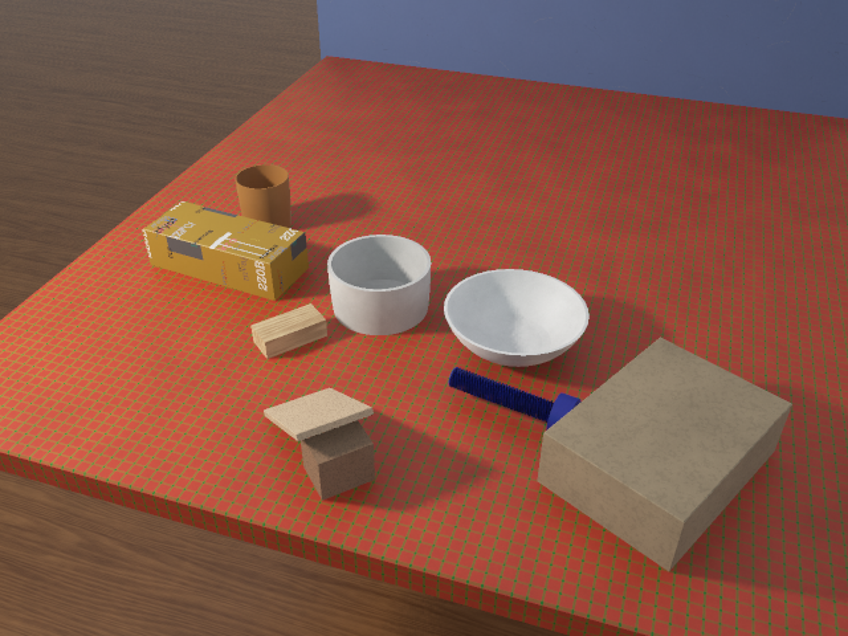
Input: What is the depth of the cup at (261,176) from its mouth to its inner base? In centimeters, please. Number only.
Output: 6
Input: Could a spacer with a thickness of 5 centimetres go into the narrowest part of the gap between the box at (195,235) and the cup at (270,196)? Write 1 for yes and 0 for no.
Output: 0
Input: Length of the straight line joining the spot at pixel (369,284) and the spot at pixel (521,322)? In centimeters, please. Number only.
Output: 17
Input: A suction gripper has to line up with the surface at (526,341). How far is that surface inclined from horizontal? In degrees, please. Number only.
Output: 0
